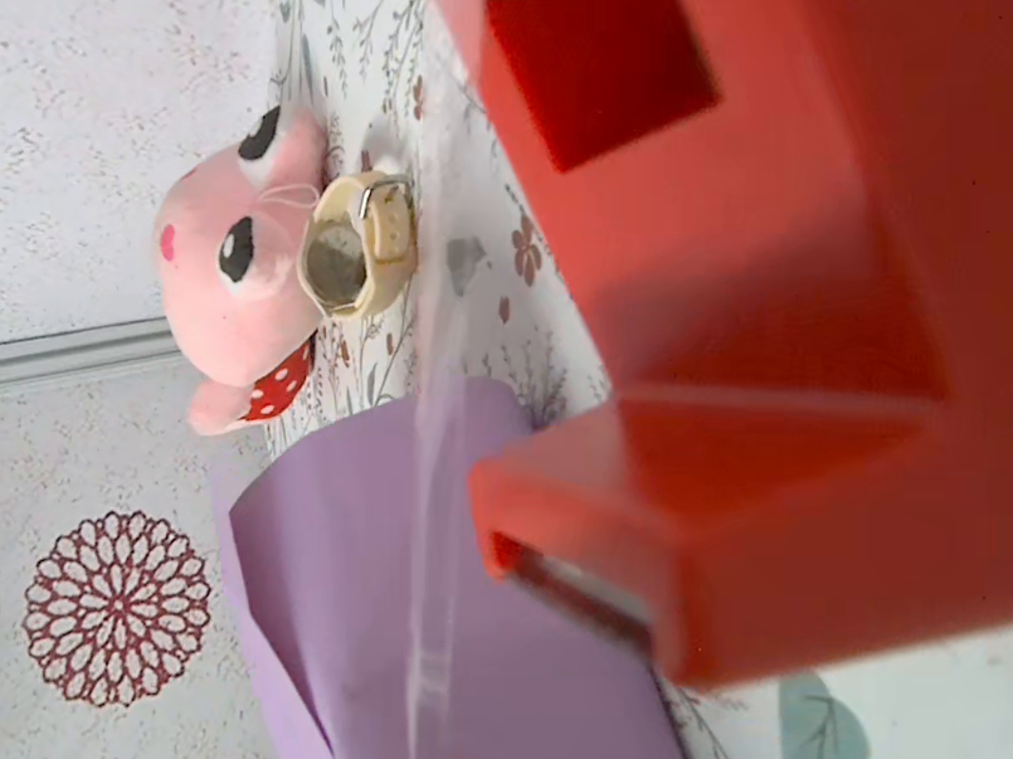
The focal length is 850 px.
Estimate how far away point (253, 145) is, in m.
0.40
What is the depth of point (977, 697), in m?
0.12
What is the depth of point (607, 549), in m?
0.07
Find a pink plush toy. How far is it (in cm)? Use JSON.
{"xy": [234, 214], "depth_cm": 38.5}
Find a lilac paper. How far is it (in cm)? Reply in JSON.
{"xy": [553, 749], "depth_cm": 18.3}
